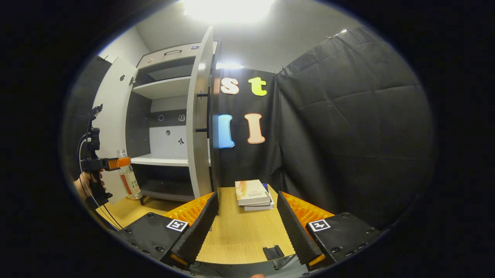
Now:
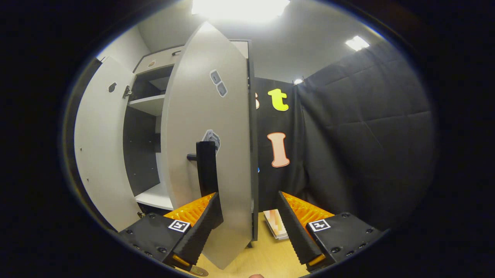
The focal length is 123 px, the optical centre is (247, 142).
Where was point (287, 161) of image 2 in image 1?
[262, 139]
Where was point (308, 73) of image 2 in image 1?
[287, 63]
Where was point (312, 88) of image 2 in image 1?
[288, 75]
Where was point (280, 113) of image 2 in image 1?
[258, 97]
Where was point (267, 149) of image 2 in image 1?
[243, 127]
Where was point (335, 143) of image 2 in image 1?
[305, 122]
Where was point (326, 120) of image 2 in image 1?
[298, 102]
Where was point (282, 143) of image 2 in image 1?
[258, 123]
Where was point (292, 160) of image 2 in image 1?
[269, 139]
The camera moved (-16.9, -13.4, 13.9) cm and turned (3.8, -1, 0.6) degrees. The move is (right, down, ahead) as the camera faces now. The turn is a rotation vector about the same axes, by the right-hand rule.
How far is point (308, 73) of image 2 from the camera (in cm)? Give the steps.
In image 1: (287, 63)
Lens distortion: too large to triangulate
Depth ≈ 104.1 cm
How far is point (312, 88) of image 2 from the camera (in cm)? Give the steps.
In image 1: (288, 75)
Lens distortion: too large to triangulate
Depth ≈ 90.7 cm
